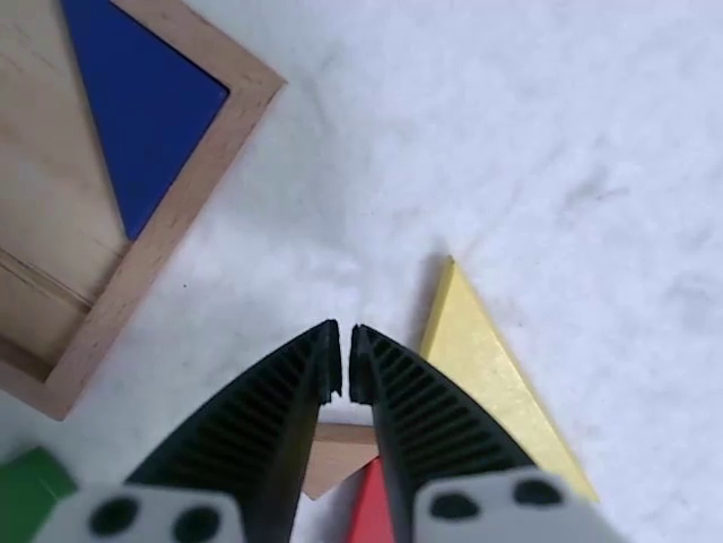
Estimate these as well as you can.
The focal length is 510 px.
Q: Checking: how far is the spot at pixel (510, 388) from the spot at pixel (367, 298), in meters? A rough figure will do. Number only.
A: 0.05
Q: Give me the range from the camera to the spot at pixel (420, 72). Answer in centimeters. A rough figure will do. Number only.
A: 13
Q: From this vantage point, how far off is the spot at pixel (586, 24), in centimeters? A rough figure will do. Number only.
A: 13
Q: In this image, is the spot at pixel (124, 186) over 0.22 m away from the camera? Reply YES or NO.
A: NO
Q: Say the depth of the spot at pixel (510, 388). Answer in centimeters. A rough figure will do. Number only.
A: 15
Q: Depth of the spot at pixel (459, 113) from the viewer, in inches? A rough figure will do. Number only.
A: 5
